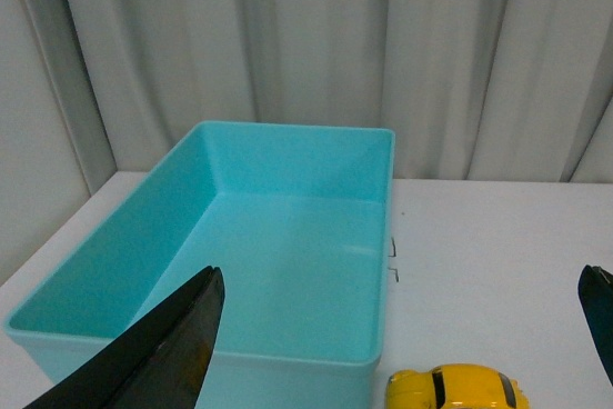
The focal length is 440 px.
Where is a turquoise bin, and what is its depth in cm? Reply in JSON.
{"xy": [290, 130], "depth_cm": 52.5}
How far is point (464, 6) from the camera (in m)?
0.49
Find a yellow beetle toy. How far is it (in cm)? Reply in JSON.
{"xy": [460, 399], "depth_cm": 30.1}
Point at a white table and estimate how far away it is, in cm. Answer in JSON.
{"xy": [555, 259], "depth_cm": 49.1}
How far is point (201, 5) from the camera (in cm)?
48.6
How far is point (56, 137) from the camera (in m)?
0.52
